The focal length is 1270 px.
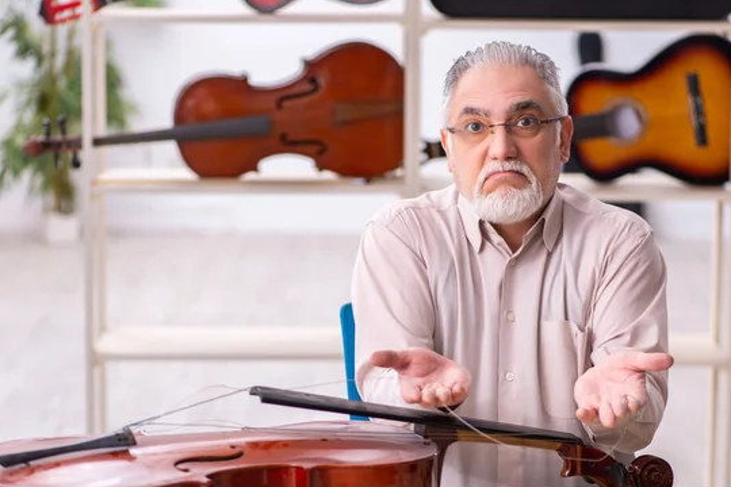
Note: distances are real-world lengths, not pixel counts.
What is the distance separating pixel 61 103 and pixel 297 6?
3957mm

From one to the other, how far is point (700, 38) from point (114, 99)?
460cm

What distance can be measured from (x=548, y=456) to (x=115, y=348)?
1.47m

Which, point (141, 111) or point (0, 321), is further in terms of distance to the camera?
point (141, 111)

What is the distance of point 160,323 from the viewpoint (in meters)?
5.43

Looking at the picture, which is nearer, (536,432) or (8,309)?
(536,432)

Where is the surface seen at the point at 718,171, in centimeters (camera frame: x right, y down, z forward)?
(85, -18, 306)

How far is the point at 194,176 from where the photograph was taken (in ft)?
10.4

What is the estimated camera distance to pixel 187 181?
3.08 metres

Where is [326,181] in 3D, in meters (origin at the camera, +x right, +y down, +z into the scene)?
(-0.09, -0.15, 3.10)

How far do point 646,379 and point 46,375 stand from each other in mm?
3305

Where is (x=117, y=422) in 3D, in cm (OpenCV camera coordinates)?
(-79, 57, 405)

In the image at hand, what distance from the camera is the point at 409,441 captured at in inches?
56.8

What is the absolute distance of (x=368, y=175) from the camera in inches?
121

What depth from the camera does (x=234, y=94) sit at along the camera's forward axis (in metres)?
3.06

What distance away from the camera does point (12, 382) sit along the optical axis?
14.7 ft

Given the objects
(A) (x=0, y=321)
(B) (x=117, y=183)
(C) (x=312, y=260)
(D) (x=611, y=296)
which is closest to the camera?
(D) (x=611, y=296)

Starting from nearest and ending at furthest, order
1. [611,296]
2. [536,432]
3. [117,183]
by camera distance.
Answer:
[536,432] → [611,296] → [117,183]

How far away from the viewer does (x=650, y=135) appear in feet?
10.1

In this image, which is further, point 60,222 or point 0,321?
point 60,222

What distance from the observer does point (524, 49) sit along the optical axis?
1893 millimetres

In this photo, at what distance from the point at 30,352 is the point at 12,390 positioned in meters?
0.55

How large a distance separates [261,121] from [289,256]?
4084mm
